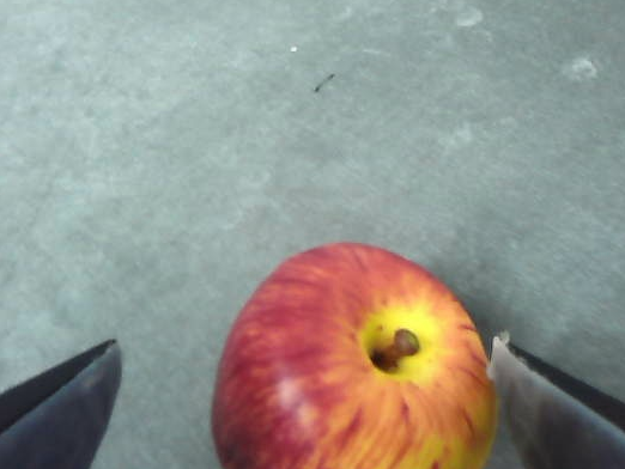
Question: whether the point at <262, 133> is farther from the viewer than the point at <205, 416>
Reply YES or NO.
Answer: YES.

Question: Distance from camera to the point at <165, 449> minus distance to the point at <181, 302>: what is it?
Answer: -3.2 centimetres.

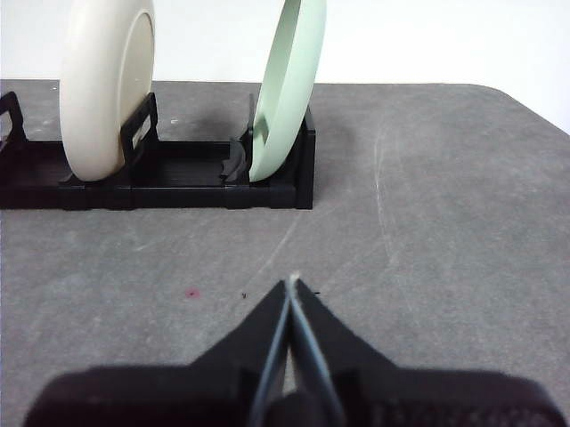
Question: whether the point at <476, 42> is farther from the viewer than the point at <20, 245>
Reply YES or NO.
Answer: YES.

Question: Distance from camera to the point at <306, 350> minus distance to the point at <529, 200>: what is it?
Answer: -32.2 centimetres.

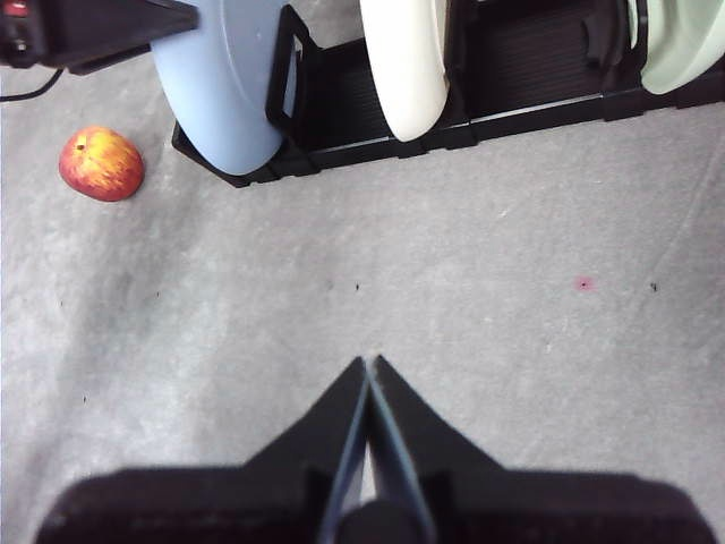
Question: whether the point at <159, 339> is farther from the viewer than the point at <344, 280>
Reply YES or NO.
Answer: YES.

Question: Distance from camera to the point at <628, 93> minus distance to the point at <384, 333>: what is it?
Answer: -5.3 centimetres.

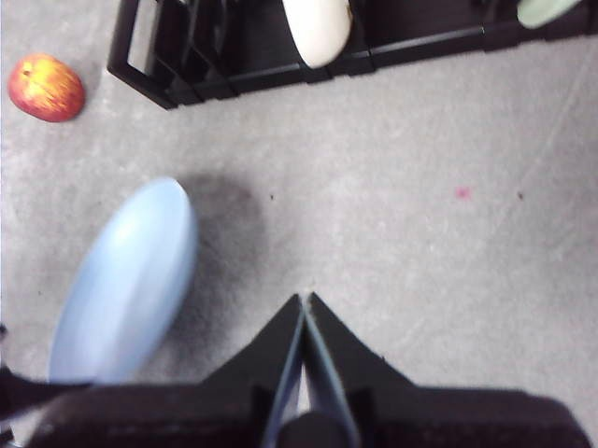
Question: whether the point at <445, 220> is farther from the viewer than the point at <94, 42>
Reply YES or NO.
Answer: NO.

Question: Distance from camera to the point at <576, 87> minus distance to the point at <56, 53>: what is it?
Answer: -28.8 centimetres.

